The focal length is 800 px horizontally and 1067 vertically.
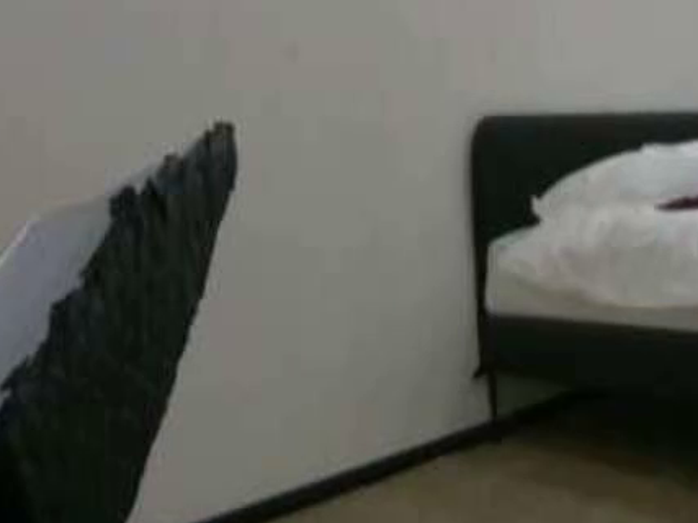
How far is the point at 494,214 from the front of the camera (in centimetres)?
260.6

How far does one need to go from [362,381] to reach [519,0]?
3.671ft

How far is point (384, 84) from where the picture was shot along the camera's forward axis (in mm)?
2430

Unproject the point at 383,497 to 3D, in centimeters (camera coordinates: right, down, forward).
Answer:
(10.8, 48.9, 230.9)

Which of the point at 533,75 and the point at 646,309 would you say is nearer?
the point at 646,309

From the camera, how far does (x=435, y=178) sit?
8.290 ft

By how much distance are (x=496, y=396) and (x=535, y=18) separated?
0.990 m

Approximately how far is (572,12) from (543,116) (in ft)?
1.207

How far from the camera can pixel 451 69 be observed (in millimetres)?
2551

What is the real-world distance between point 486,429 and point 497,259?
421mm

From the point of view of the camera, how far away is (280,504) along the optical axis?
2277 mm

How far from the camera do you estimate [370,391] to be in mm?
2421

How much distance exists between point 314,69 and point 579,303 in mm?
903

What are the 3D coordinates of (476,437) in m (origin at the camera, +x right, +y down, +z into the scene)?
(0.420, 0.424, 2.613)

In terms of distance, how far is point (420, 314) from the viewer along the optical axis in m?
2.509

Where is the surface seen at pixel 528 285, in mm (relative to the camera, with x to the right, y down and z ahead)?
(547, 54, 2387)

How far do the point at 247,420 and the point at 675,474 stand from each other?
3.777 feet

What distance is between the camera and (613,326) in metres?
2.106

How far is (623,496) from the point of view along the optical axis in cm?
201.7

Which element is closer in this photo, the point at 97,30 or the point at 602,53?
the point at 97,30

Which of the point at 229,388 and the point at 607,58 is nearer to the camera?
the point at 229,388
